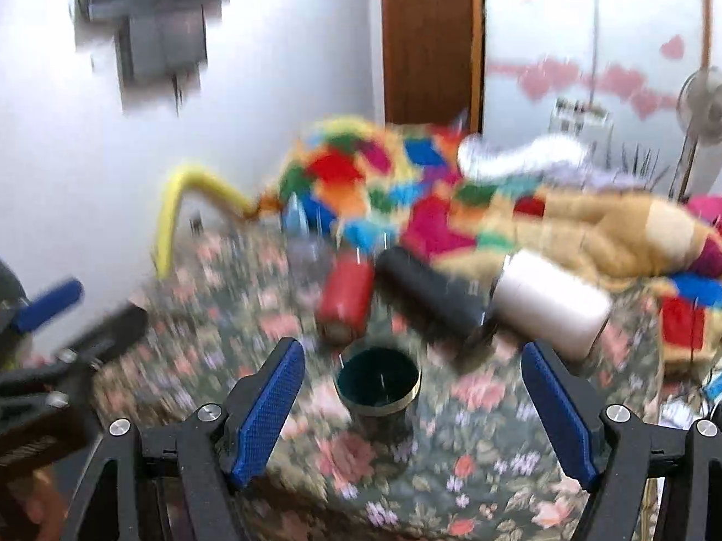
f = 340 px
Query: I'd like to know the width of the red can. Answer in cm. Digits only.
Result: 5.7
